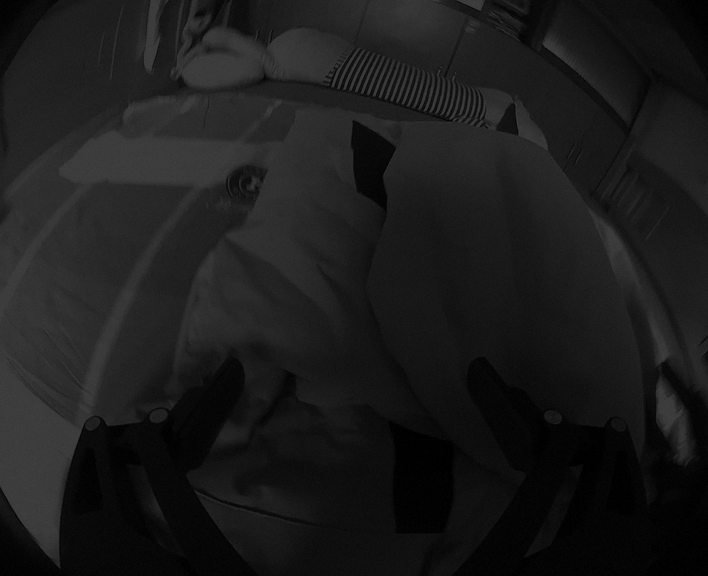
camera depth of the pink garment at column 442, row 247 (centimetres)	14
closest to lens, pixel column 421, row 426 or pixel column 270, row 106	pixel column 421, row 426
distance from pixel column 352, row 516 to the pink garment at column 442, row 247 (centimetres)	15
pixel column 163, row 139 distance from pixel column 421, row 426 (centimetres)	51
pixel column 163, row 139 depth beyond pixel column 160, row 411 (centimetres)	26
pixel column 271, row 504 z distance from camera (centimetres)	9
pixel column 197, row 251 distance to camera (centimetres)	21
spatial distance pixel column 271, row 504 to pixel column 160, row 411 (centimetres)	7
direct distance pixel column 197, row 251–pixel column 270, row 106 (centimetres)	45
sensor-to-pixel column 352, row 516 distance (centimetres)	9
